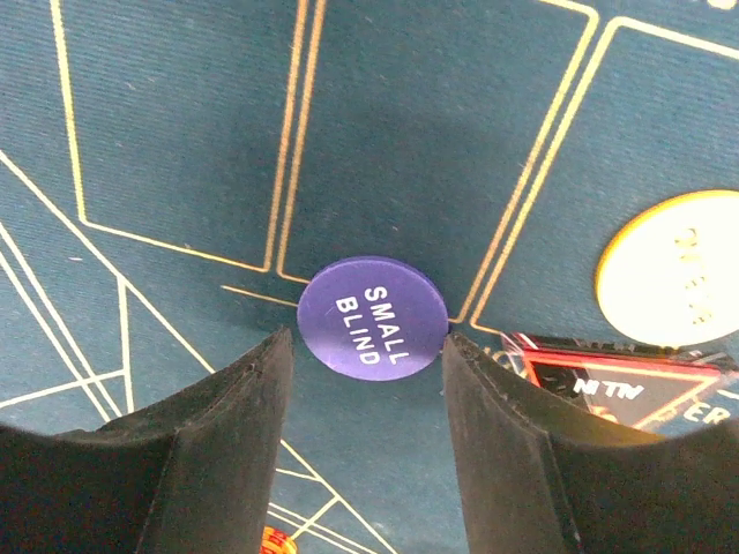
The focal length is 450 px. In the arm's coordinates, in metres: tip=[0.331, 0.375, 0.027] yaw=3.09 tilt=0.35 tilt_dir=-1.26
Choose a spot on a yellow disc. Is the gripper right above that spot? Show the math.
Yellow disc: pixel (667, 270)
Going straight down, the gripper lands at: (365, 341)
Error right in the picture ≈ 0.083 m
Error up in the picture ≈ 0.033 m
Picture right, in the arm's axes = (cos(yaw), sin(yaw)) = (cos(3.09), sin(3.09)) = (-0.999, 0.052)
Picture up, in the arm's axes = (-sin(yaw), cos(yaw)) = (-0.052, -0.999)
Move = error right · picture right + error up · picture up = 0.083 · (-0.999, 0.052) + 0.033 · (-0.052, -0.999) = (-0.085, -0.029) m
Target = tip + move = (0.331, 0.375) + (-0.085, -0.029) = (0.246, 0.346) m
Distance to move = √((-0.085)² + (-0.029)²) = 0.090 m
Lined up (within 0.02 m)? 0.090 ≥ 0.02, so no
